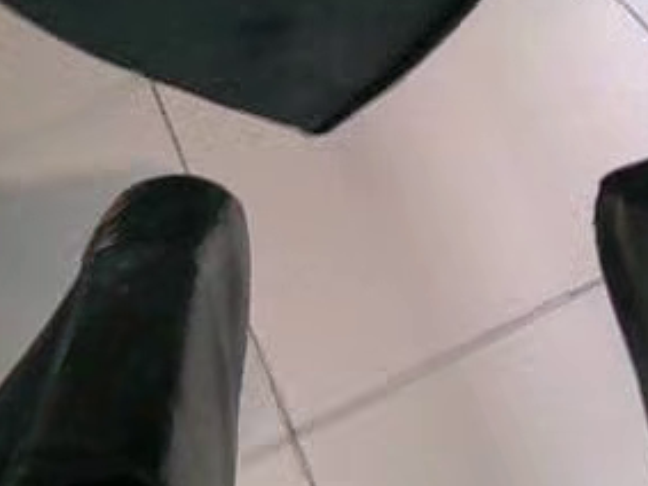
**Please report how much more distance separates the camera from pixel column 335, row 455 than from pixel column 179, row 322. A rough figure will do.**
Pixel column 335, row 455 is farther by 830 mm.

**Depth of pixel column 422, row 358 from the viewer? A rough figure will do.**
About 919 mm.

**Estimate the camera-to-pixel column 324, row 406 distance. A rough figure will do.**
Somewhere near 929 mm.

